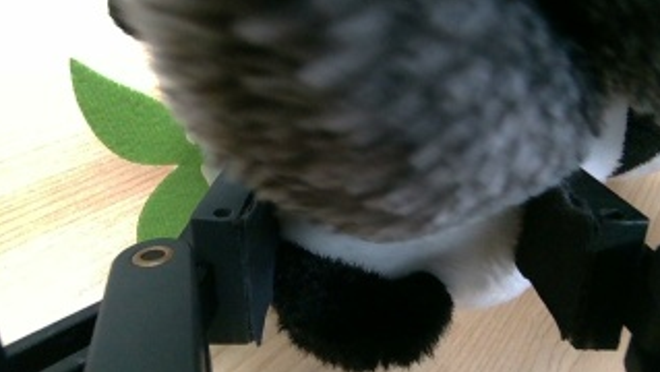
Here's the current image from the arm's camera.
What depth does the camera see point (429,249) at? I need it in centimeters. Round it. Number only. 9
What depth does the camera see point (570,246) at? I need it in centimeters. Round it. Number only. 8
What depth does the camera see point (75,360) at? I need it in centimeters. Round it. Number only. 7
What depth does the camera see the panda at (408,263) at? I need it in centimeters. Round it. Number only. 9
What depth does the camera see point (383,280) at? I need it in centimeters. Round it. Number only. 9
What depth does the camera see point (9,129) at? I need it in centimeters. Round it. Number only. 15
